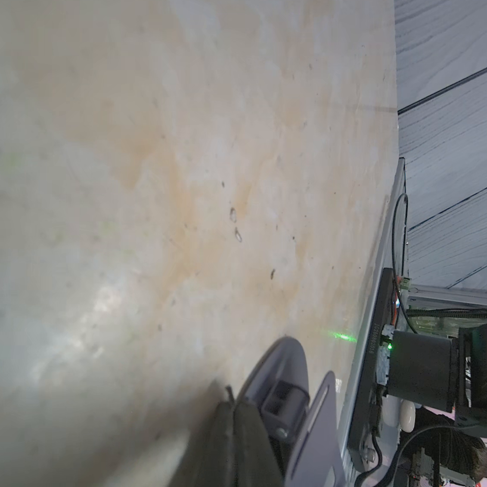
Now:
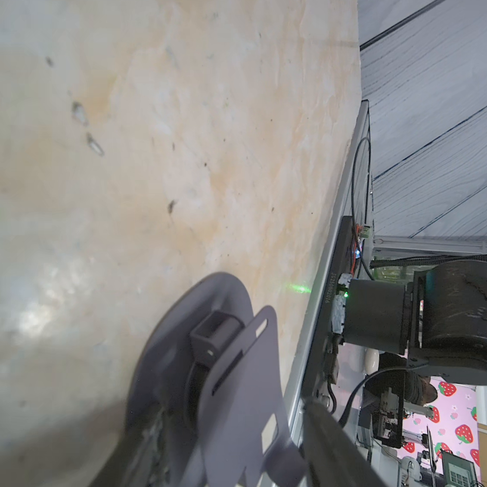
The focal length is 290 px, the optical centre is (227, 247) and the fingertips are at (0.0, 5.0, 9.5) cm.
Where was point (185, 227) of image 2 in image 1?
[279, 290]
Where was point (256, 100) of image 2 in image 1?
[326, 179]
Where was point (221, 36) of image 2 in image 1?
[307, 138]
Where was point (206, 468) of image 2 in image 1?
out of view
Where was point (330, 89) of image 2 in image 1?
[375, 156]
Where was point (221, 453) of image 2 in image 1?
out of view
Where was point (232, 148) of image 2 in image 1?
[310, 222]
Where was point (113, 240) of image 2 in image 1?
[241, 303]
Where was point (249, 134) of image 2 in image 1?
[320, 208]
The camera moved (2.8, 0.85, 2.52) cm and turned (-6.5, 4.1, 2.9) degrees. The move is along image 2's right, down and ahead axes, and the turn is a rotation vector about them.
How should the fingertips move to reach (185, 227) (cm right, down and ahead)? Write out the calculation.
Match in image 1: (279, 290)
Lens distortion: small
With the camera's turn undone = (279, 290) rotated by (6.5, -4.1, -2.9) degrees = (259, 254)
Parallax in x = 259 − 185 = 74 px
Pixels from centre = 259 − 227 = 32 px
Depth = (focal length × move right − pixels from centre × move ahead) / parallax = (290 × 2.8 − 32 × 2.52) / 74 = (812 − 80.64) / 74 = 731.36 / 74 = 9.9 cm
Right of the camera = (x − centre x) × depth / focal length = (185 − 227) × 9.9 / 290 = -1.4 cm
Down from the camera = (y − centre y) × depth / focal length = (227 − 247) × 9.9 / 290 = -0.7 cm
From the fingertips = (right, down, depth) − fingertips = (-1.4, -0.7, 9.9) − (0.0, 5.0, 9.5) = (-1.4, -5.7, 0.4) cm
Between the fingers? no
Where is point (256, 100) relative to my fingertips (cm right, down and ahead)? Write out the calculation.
Match in image 1: (326, 179)
Lens distortion: small
With the camera's turn undone = (326, 179) rotated by (6.5, -4.1, -2.9) degrees = (302, 141)
Parallax in x = 302 − 256 = 46 px
Pixels from centre = 302 − 227 = 75 px
Depth = (focal length × move right − pixels from centre × move ahead) / parallax = (290 × 2.8 − 75 × 2.52) / 46 = (812 − 189) / 46 = 623 / 46 = 13.5 cm
Right of the camera ≈ 1.4 cm
Down from the camera ≈ -6.4 cm
From the fingertips = (right, down, depth) − fingertips = (1.4, -6.4, 13.5) − (0.0, 5.0, 9.5) = (1.4, -11.4, 4.0) cm
Between the fingers? no
